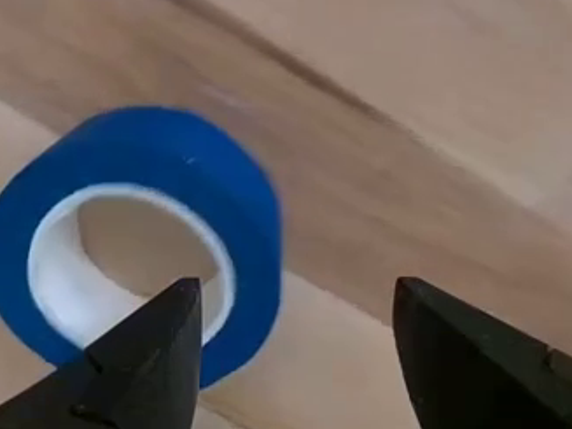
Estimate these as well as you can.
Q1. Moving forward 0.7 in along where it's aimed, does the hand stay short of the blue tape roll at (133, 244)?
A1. Yes

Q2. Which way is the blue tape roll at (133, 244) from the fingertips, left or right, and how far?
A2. 4.1 cm to the left.

